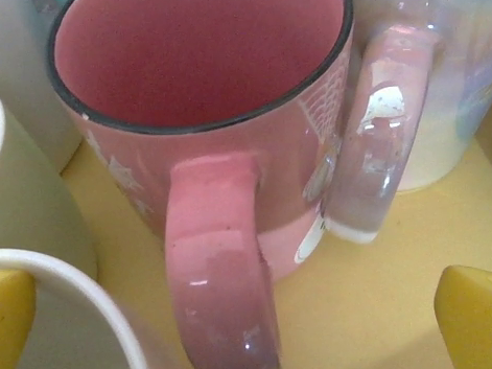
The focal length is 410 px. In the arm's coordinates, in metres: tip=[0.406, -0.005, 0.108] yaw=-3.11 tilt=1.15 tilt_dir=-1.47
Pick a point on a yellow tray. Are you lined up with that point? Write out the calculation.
Yellow tray: at (397, 302)
Going straight down, the gripper lands at: (235, 285)
Gap right in the image ~ 0.055 m
Gap up in the image ~ 0.020 m, after correcting for the viewing angle (in raw pixels, the point is below the landing spot)
Image right, in the arm's axes = (cos(yaw), sin(yaw)) = (cos(-3.11), sin(-3.11)) = (-1.000, -0.032)
Image up, in the arm's axes = (-sin(yaw), cos(yaw)) = (0.032, -1.000)
Move = gap right * image right + gap up * image up = 0.055 * (-1.000, -0.032) + 0.020 * (0.032, -1.000) = (-0.054, -0.022) m
New position = tip + move = (0.406, -0.005) + (-0.054, -0.022) = (0.352, -0.027) m
Length of the move = sqrt((-0.054)**2 + (-0.022)**2) = 0.058 m
Lined up (within 0.02 m)? 0.058 >= 0.02, so no
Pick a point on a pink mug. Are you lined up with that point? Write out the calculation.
Pink mug: at (198, 62)
Going straight down, the gripper lands at: (235, 285)
Gap right in the image ~ -0.016 m
Gap up in the image ~ 0.091 m
Image right, in the arm's axes = (cos(yaw), sin(yaw)) = (cos(-3.11), sin(-3.11)) = (-1.000, -0.032)
Image up, in the arm's axes = (-sin(yaw), cos(yaw)) = (0.032, -1.000)
Move = gap right * image right + gap up * image up = -0.016 * (-1.000, -0.032) + 0.091 * (0.032, -1.000) = (0.019, -0.090) m
New position = tip + move = (0.406, -0.005) + (0.019, -0.090) = (0.425, -0.095) m
Length of the move = sqrt(0.019**2 + (-0.090)**2) = 0.092 m
Lined up (within 0.02 m)? 0.092 >= 0.02, so no
